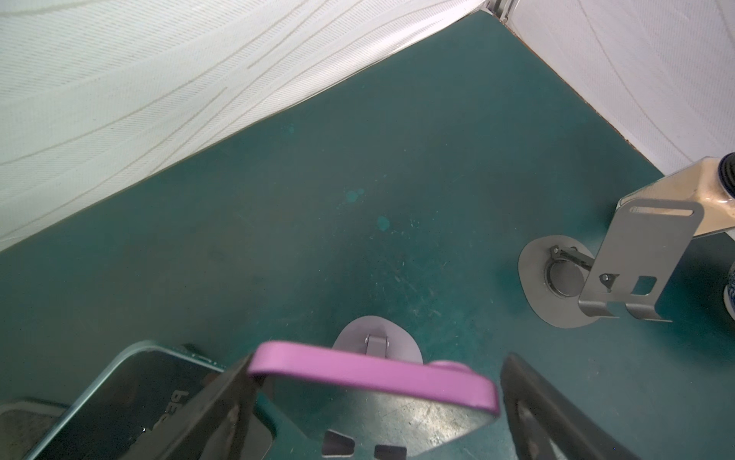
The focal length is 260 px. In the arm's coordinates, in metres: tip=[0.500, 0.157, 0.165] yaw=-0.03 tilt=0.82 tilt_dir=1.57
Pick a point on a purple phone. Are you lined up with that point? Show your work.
Purple phone: pixel (425, 395)
Spot straight below the gripper: (377, 368)
Gap right in the picture ≈ 0.012 m
Gap up in the picture ≈ -0.002 m
Picture right, in the arm's axes = (cos(yaw), sin(yaw)) = (cos(-0.03), sin(-0.03)) = (1.000, -0.030)
Picture up, in the arm's axes = (-sin(yaw), cos(yaw)) = (0.030, 1.000)
Move = gap right × picture right + gap up × picture up = 0.012 × (1.000, -0.030) + (-0.002) × (0.030, 1.000) = (0.012, -0.002) m
Goal = tip + move = (0.500, 0.157) + (0.012, -0.002) = (0.512, 0.155) m
Length of the move = √(0.012² + (-0.002)²) = 0.012 m
Lined up (within 0.02 m)? 0.012 < 0.02, so yes
